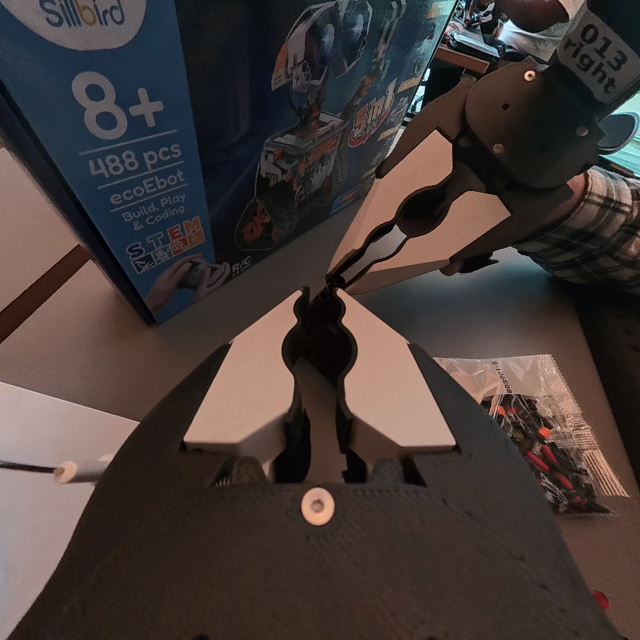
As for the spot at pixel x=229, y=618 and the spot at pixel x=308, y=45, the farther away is the spot at pixel x=308, y=45.
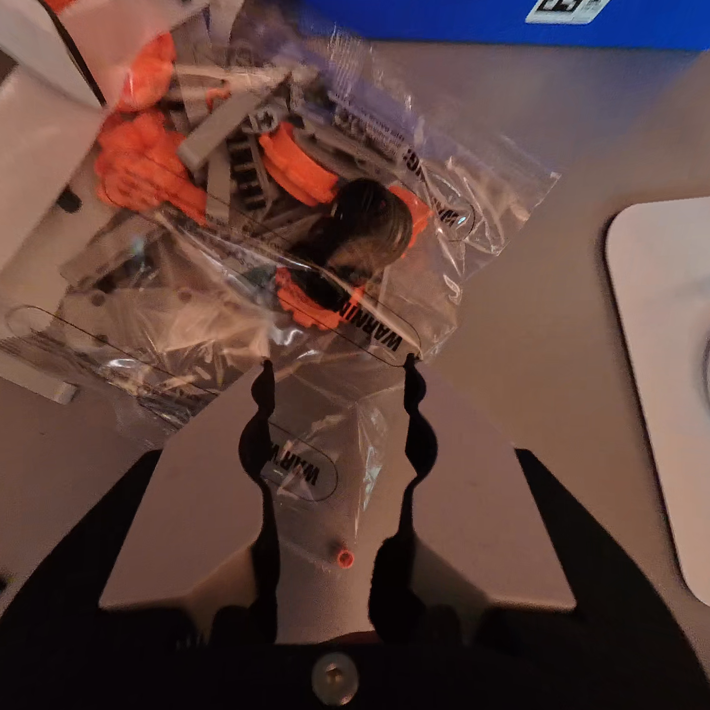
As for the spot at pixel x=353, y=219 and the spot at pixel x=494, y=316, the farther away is the spot at pixel x=494, y=316.
